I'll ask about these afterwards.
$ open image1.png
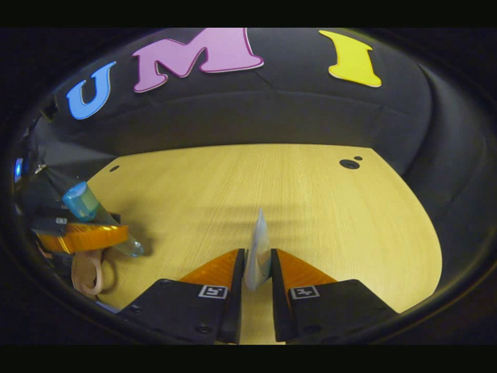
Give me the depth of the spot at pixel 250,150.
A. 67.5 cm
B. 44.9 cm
B
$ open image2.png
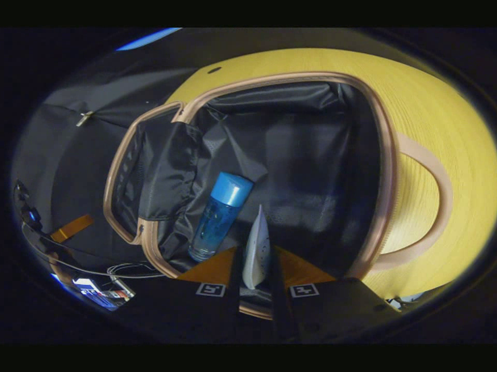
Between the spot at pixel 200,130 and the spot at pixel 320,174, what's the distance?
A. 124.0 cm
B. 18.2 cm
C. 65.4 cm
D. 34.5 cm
B
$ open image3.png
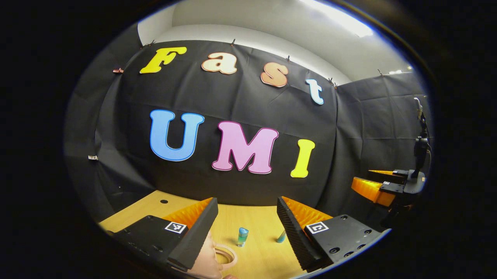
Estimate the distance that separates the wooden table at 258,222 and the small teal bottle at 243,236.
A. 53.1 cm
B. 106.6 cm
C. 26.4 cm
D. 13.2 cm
C
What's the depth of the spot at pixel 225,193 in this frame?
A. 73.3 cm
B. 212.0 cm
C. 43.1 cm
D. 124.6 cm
A
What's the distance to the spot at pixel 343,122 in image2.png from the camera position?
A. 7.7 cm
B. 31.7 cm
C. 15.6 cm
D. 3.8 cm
C
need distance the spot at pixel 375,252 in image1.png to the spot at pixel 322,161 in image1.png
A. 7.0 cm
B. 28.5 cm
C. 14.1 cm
B
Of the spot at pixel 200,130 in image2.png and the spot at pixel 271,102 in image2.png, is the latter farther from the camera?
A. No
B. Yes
A
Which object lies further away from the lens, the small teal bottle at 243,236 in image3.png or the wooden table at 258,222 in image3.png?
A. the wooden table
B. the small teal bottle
A
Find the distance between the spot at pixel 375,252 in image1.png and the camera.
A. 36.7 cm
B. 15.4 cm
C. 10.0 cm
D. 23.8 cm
B
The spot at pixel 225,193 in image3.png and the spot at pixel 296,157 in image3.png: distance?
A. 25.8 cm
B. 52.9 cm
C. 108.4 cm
B
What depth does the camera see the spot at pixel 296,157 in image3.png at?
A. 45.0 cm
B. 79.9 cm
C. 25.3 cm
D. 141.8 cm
B
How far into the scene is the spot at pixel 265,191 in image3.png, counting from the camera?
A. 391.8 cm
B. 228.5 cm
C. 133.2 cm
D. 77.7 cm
D
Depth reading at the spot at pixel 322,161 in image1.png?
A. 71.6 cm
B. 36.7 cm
B
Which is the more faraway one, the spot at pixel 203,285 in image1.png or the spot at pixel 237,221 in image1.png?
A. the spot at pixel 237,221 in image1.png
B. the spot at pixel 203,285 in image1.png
A
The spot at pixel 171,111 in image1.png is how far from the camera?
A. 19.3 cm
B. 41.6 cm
B
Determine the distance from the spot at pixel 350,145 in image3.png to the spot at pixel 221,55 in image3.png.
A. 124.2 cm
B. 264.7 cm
A
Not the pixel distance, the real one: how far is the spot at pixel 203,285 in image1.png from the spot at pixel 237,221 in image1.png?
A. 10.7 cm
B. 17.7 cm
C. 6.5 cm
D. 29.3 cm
B
